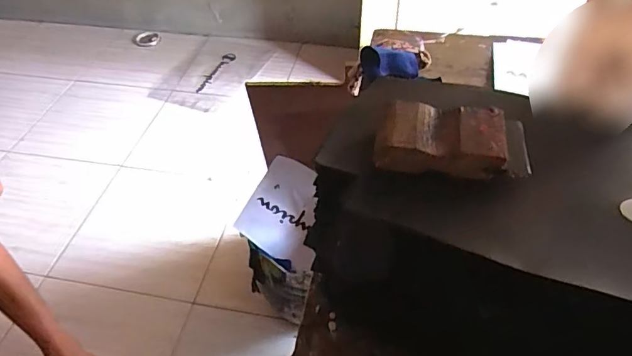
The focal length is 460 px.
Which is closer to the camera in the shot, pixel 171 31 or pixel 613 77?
pixel 613 77

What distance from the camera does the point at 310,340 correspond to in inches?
15.21

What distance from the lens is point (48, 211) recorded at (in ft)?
4.236

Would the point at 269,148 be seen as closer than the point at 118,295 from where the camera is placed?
Yes

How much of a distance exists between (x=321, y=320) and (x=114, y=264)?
94.2 cm

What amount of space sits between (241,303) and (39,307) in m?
0.411

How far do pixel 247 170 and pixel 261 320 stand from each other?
483 mm

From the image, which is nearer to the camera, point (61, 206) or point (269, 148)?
point (269, 148)

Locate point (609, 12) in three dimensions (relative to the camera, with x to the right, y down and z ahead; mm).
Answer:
(208, -117, 328)

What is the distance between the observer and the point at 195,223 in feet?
4.150

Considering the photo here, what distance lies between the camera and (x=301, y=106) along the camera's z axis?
823mm

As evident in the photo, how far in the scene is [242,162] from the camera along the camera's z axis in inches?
55.28

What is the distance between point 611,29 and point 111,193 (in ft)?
4.277

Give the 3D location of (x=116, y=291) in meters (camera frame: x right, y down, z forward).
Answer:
(-0.486, 0.276, 1.127)

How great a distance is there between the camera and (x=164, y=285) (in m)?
1.131

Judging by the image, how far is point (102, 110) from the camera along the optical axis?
5.189 feet

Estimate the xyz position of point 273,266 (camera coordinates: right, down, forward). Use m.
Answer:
(-0.082, 0.171, 0.895)

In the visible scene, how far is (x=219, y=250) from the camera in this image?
1.198 metres

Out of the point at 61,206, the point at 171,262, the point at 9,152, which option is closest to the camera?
the point at 171,262

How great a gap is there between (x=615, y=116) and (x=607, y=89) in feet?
0.066

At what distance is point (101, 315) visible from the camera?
1.093m

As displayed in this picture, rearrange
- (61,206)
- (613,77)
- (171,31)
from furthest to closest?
(171,31), (61,206), (613,77)

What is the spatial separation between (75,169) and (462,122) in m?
1.371
